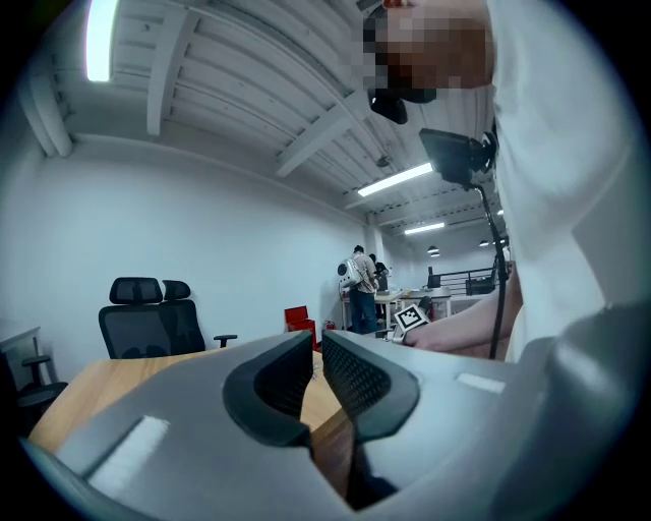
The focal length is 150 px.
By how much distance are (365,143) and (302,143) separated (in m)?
0.715

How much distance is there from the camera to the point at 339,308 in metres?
2.372

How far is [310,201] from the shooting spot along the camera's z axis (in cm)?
207.7

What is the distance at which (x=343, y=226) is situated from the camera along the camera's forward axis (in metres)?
2.613

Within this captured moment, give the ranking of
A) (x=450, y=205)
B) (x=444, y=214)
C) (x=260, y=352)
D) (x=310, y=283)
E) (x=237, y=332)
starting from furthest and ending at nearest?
(x=444, y=214) → (x=450, y=205) → (x=310, y=283) → (x=237, y=332) → (x=260, y=352)

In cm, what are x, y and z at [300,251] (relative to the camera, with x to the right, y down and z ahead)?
(-28.2, -6.3, 188.6)

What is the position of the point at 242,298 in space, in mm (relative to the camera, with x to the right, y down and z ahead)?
(-749, 388, 1311)

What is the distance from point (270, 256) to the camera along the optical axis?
1572 millimetres

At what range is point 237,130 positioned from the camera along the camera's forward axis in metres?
1.103

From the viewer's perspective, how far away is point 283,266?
168.5 centimetres

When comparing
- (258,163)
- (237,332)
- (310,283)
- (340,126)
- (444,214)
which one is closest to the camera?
(340,126)

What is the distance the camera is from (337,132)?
3.570 feet

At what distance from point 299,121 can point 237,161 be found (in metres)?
0.706

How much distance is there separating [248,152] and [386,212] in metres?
2.797

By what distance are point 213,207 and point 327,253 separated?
1554 millimetres

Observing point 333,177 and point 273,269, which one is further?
point 333,177

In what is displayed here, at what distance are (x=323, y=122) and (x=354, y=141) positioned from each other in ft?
1.633

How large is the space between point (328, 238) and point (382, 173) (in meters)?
1.248

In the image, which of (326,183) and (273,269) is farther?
(326,183)

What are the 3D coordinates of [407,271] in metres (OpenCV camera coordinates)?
(2.279, 0.389, 3.886)

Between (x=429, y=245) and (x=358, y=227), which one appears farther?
(x=429, y=245)

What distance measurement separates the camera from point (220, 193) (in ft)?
3.935

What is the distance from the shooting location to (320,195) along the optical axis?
216.9 cm
